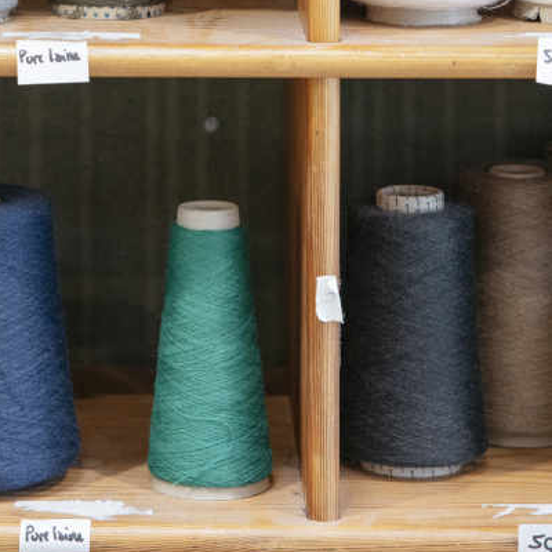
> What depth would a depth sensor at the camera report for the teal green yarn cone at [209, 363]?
About 1.41 m
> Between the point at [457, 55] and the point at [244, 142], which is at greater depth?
The point at [244, 142]
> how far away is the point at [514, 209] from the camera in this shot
About 1.49 m
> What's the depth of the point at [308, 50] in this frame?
About 1.35 m
